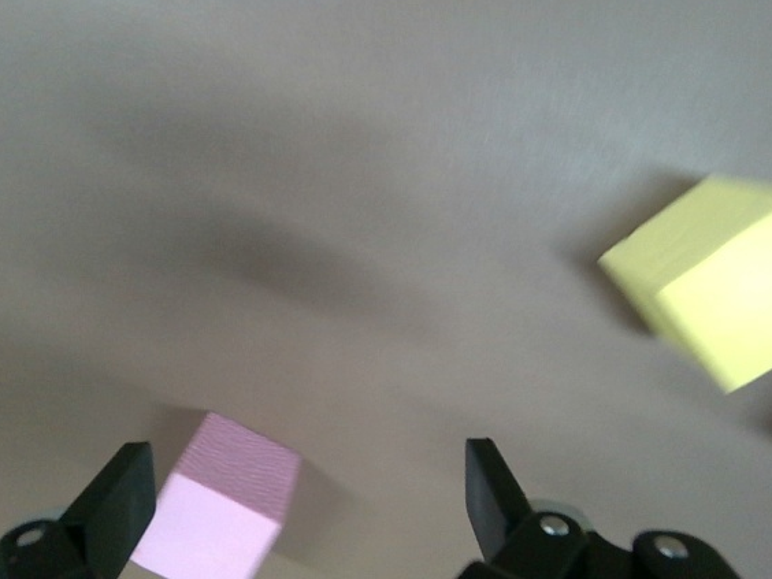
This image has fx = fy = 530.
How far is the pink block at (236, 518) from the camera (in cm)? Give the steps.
Actual span ~ 6.0 cm
Endpoints: (166, 483), (275, 538)
Apparent span = sqrt((275 - 166)**2 + (538 - 483)**2) = 122 px
Depth = focal length * actual span / apparent span = 530 * 6.0 / 122 = 26.1 cm
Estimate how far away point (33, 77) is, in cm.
28.0
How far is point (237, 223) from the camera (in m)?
0.288
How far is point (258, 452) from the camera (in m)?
0.302
